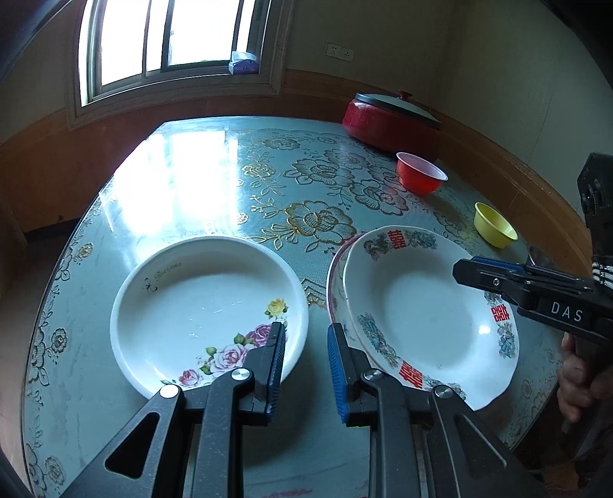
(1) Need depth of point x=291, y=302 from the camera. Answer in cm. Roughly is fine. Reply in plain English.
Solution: Approximately 18 cm.
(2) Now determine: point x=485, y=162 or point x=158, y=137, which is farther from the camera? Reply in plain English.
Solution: That would be point x=485, y=162.
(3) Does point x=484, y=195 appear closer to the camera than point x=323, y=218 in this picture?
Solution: no
